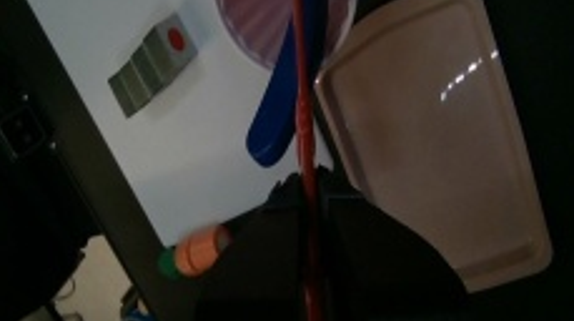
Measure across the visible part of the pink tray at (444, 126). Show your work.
Real size ~ 15.0 cm
Edge pixels: (347, 170), (517, 117)
Apparent size = sqrt((517 - 347)**2 + (170 - 117)**2) = 178 px
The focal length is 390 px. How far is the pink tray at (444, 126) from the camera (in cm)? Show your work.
Distance from the camera = focal length * real size / apparent size = 390 * 15.0 / 178 = 32.9 cm
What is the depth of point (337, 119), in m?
0.37
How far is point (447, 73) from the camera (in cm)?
32.6
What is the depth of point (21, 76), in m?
0.52
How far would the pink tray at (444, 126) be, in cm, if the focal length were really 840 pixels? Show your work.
Distance from the camera = focal length * real size / apparent size = 840 * 15.0 / 178 = 70.8 cm
